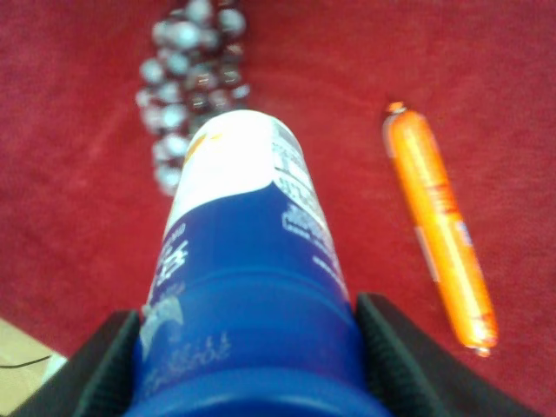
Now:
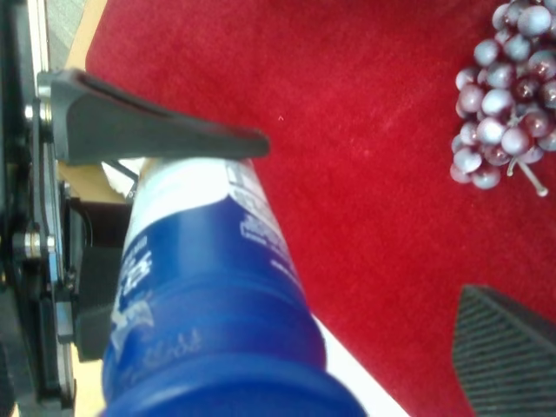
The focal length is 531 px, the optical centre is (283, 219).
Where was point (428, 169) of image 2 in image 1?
[145, 188]
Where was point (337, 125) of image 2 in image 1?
[45, 160]
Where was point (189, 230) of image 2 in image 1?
moved
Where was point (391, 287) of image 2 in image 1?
hidden
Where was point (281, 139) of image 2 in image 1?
out of view
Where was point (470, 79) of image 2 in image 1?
[150, 96]
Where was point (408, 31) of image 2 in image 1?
[89, 54]
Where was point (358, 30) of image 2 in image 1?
[39, 59]
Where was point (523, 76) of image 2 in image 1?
[190, 90]
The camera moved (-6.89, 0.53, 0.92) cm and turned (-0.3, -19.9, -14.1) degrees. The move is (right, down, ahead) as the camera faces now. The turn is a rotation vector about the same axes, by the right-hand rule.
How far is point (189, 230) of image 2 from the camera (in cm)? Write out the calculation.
Match in image 1: it moved, so can't triangulate
Depth by eye ≈ 13.1 cm
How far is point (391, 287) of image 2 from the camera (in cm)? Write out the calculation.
Match in image 1: hidden, so can't triangulate
Depth by eye ≈ 46.6 cm
